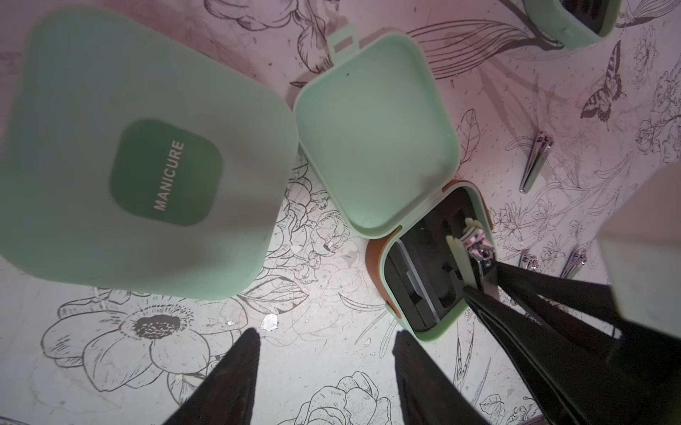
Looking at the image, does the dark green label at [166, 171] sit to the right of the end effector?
No.
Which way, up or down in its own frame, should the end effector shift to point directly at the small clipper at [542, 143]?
Up.
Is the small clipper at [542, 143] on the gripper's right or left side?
Right.
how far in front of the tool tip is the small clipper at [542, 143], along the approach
About 0.178m.
